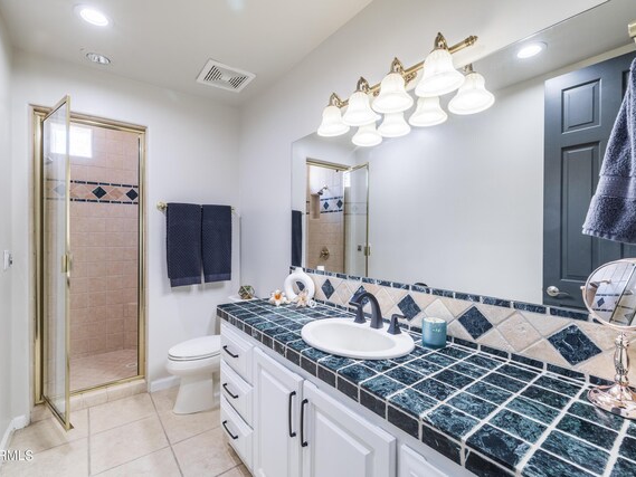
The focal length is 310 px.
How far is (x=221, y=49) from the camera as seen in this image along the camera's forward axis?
196cm

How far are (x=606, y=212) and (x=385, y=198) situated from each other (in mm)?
890

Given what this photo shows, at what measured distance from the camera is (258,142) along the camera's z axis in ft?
8.43

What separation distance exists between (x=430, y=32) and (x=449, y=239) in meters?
0.88

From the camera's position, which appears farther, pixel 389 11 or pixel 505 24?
pixel 389 11

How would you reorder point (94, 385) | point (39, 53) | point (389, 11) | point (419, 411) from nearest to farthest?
point (419, 411), point (389, 11), point (39, 53), point (94, 385)

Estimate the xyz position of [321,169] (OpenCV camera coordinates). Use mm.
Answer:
(20, -449, 1987)

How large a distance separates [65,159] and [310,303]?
166 cm

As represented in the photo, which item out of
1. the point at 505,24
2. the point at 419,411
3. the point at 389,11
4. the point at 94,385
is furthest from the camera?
the point at 94,385

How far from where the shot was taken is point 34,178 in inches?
78.5

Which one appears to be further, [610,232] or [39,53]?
[39,53]

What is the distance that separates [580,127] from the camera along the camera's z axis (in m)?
0.96

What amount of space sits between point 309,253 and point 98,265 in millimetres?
2316

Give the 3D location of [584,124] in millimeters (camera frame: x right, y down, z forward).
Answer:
(812, -348, 957)

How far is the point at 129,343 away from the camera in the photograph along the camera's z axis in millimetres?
3155

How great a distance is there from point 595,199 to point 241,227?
8.15 feet

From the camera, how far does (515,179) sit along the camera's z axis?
3.64ft

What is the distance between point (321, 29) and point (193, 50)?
84cm

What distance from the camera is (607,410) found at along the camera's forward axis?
780mm

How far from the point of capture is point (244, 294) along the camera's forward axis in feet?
8.48

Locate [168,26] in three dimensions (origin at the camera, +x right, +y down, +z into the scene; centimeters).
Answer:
(-86, -121, 173)

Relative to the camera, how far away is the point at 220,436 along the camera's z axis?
192 cm

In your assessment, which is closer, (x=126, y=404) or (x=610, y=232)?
(x=610, y=232)
